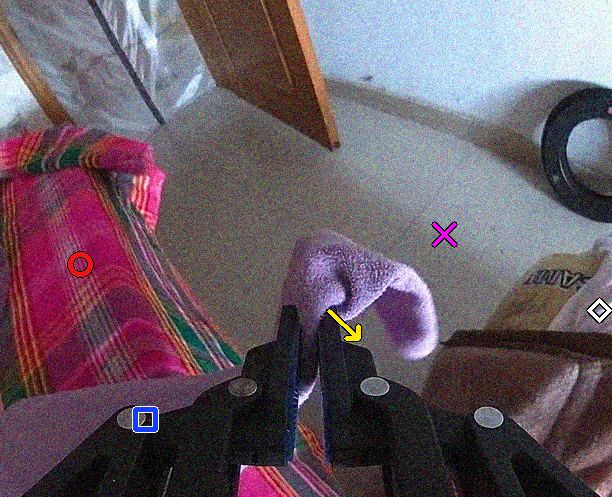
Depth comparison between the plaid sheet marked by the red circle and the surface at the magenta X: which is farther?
The surface at the magenta X
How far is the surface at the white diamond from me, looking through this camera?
298 mm
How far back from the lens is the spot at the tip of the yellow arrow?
885 mm
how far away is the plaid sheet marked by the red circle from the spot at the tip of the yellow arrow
736 mm
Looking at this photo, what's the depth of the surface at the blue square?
69 mm
